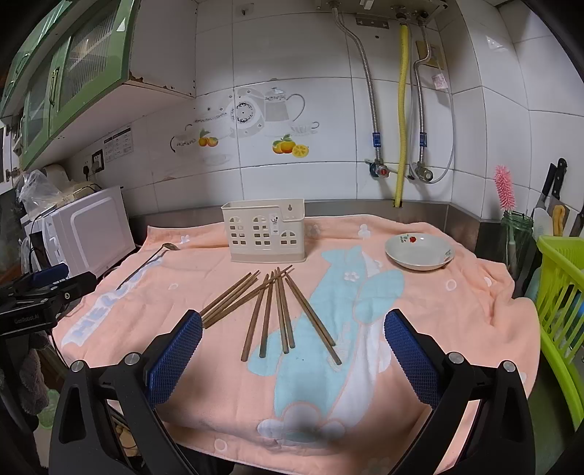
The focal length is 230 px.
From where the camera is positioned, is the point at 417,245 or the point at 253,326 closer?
the point at 253,326

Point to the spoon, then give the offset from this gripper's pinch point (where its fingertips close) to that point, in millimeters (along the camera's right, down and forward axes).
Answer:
(170, 246), offset (-372, -42, 491)

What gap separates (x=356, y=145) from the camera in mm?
558

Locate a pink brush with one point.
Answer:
(505, 189)

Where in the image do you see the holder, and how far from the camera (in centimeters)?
(265, 231), 52.0 centimeters

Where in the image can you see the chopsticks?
(267, 314)

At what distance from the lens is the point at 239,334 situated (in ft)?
1.114

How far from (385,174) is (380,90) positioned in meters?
0.252

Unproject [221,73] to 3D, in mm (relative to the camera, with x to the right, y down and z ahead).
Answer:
(-207, -514, 489)

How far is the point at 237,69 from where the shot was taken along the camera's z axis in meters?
0.483

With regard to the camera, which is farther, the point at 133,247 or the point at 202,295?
the point at 133,247

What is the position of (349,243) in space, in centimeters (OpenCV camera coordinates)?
(16.3, -1.3, 61.6)

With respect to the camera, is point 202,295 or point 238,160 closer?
point 202,295

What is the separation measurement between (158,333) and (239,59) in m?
0.721

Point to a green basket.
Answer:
(562, 311)

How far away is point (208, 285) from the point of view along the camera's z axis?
473mm

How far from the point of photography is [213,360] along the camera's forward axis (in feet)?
0.944

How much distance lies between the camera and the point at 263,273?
51.0cm

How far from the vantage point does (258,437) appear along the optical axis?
7.56 inches

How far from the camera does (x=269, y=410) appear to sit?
216 mm

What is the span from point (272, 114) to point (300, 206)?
27.8 cm

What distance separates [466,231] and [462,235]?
2.4 centimetres
